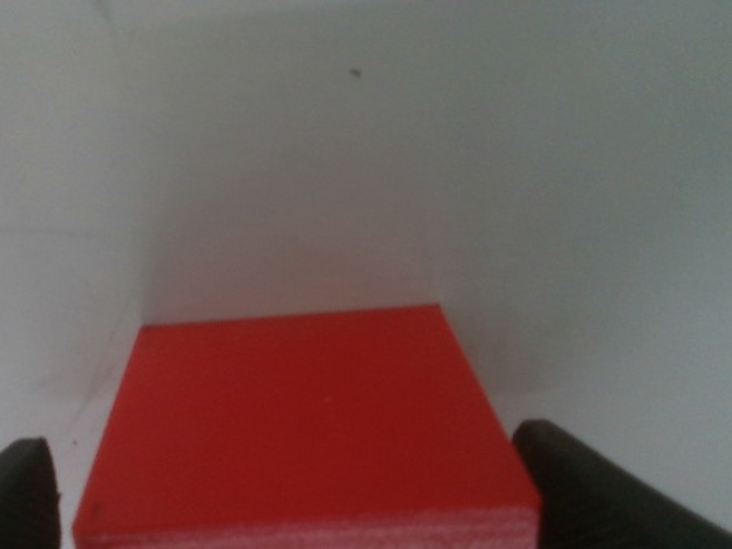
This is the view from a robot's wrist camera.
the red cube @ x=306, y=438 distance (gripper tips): 2 centimeters
